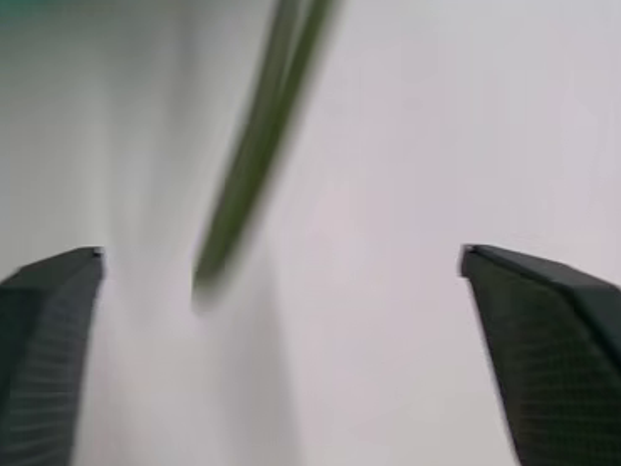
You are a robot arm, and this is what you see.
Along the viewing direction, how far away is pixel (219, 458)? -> About 6.2in
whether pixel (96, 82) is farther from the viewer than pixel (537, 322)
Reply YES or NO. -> YES
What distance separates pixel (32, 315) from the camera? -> About 2.6in
